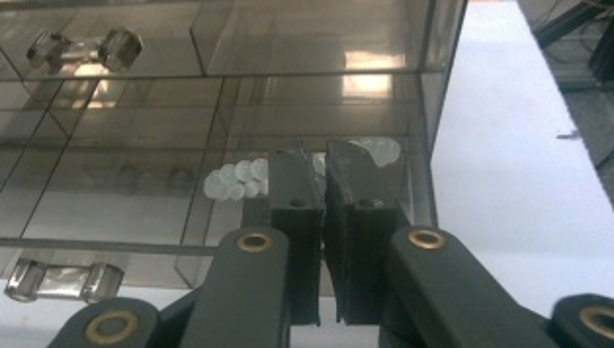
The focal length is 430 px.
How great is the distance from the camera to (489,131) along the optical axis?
0.220 m

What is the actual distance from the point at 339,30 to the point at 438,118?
47mm

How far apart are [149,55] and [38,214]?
122 millimetres

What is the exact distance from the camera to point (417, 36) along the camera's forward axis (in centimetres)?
12.8

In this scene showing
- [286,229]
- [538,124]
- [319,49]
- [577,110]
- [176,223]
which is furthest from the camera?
[577,110]

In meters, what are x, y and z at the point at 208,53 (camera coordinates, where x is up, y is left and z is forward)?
(0.039, 0.032, 0.138)

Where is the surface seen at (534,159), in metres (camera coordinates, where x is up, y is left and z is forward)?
(0.007, -0.107, 0.206)

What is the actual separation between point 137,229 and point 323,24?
5.09 inches

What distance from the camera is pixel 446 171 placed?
0.205 metres

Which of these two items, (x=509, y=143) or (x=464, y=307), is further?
(x=509, y=143)

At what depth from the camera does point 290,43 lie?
133 millimetres

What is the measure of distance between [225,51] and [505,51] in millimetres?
194

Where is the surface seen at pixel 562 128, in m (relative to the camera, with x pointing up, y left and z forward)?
(0.023, -0.127, 0.218)

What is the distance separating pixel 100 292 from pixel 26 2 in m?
0.092

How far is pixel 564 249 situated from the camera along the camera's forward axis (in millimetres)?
175

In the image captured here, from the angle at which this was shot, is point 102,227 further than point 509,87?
No

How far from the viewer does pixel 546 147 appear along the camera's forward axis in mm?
211

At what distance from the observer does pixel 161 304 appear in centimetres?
16.9

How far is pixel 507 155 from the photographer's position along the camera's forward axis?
8.24 inches

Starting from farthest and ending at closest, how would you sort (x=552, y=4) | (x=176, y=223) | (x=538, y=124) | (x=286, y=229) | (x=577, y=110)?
1. (x=552, y=4)
2. (x=577, y=110)
3. (x=538, y=124)
4. (x=176, y=223)
5. (x=286, y=229)

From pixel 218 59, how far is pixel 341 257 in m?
0.085

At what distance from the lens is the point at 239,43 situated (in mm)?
135

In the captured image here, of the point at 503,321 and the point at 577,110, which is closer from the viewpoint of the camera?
the point at 503,321
